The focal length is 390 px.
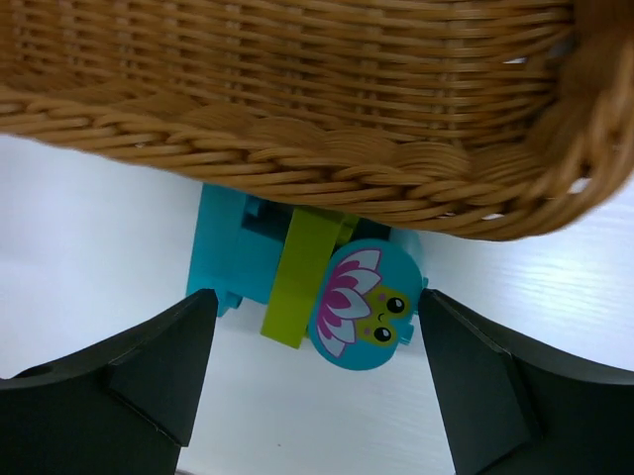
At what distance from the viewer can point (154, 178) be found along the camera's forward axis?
7.69 inches

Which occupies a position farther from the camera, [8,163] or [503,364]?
[8,163]

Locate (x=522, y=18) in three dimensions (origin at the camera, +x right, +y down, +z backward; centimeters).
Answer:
(6.7, -7.6, -13.0)

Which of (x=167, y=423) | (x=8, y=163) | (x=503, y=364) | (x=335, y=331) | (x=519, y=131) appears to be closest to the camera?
(x=503, y=364)

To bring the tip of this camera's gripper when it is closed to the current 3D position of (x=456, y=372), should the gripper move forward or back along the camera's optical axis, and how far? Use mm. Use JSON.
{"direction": "back", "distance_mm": 38}

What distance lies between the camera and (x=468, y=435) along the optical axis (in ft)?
0.335

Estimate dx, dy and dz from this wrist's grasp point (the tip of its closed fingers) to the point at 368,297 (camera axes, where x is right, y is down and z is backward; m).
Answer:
(0.020, 0.000, -0.004)

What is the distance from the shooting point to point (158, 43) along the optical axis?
16.3cm

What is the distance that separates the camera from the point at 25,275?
24.2 centimetres

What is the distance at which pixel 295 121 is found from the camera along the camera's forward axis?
0.155 metres

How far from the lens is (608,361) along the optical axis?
0.568ft

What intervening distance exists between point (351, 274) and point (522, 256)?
76 millimetres

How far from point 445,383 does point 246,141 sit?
0.096 metres

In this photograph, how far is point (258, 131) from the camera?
0.132 m

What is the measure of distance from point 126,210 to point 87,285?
0.063 m

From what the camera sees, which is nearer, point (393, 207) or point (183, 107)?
point (393, 207)

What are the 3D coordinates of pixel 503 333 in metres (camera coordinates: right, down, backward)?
(0.045, 0.023, -0.097)

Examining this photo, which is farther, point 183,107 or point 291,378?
point 291,378

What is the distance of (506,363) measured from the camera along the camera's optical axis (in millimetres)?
80

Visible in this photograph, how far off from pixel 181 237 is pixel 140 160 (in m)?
0.084

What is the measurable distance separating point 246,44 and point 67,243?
0.158 meters

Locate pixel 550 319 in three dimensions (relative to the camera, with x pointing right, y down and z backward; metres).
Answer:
(0.101, 0.034, -0.173)

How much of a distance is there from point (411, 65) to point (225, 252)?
0.337ft

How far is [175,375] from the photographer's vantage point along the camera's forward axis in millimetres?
108

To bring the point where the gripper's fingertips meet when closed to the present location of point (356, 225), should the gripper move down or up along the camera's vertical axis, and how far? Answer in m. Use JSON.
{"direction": "up", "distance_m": 0.028}

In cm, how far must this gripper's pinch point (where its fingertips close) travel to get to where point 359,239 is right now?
2.8

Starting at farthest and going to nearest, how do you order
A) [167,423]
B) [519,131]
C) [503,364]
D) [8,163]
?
1. [8,163]
2. [519,131]
3. [167,423]
4. [503,364]
